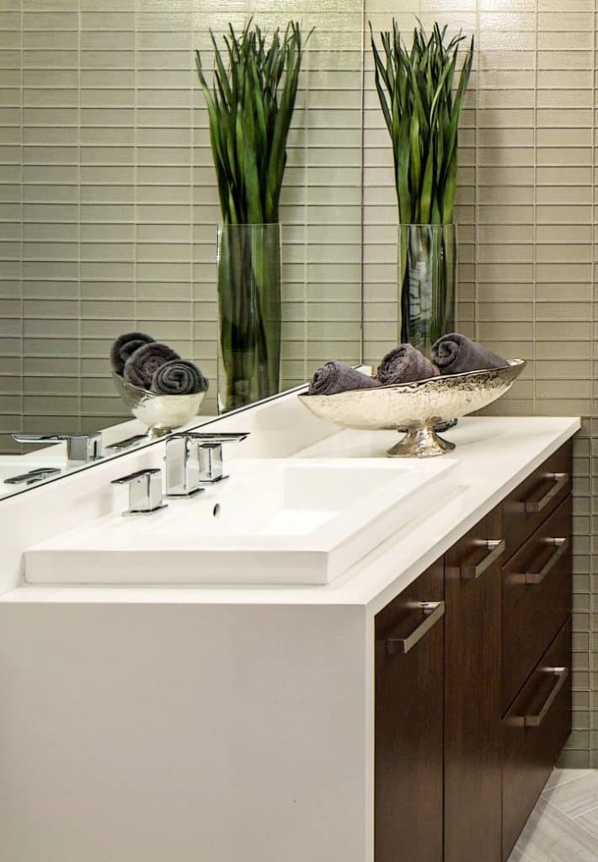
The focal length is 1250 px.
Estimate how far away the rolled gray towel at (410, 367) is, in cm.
256.6
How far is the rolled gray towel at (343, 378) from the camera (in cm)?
248.6
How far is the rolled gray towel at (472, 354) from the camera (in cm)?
269.9
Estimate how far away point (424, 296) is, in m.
2.980
